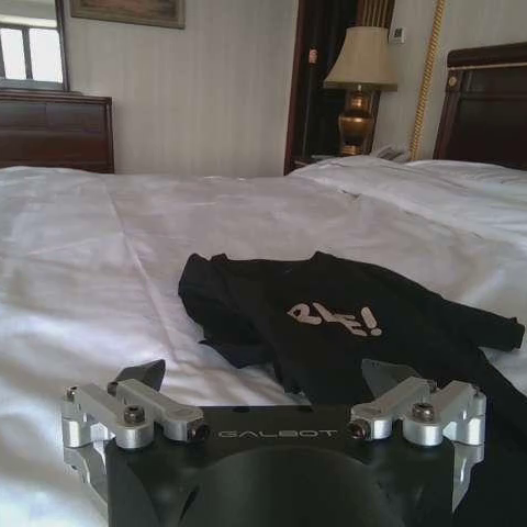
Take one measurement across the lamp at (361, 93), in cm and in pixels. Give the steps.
True span ≈ 60.0 cm
Endpoints: (350, 27), (369, 133)
Span in the image = √((369 − 350)² + (133 − 27)²) = 108 px
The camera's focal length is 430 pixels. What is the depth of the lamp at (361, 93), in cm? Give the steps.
Depth = focal length × true span ÷ span in the image = 430 × 60.0 ÷ 108 = 238.9 cm
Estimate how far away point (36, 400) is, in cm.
38.5
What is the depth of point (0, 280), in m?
0.633
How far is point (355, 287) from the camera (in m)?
0.654
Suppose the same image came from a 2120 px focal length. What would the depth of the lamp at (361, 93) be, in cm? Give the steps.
Depth = focal length × true span ÷ span in the image = 2120 × 60.0 ÷ 108 = 1177.8 cm
